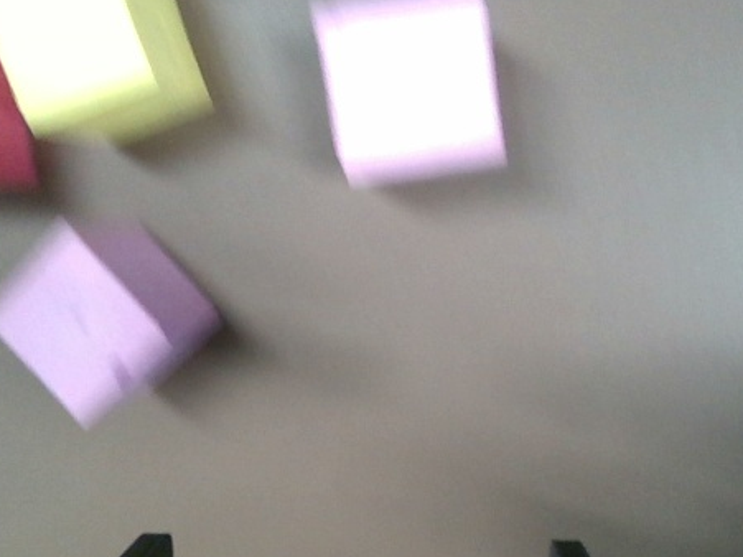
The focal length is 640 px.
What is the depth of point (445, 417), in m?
0.328
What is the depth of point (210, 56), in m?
0.301
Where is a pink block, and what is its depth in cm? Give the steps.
Pixel: (98, 318)
Endpoints: (33, 373), (165, 250)
Size in pixels = √((165 - 33)² + (373 - 250)²) = 180 px
Physical size ≈ 8.3 cm
Depth = focal length × physical size / size in pixels = 640 × 8.3 / 180 = 29.5 cm
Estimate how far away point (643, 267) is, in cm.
30.3
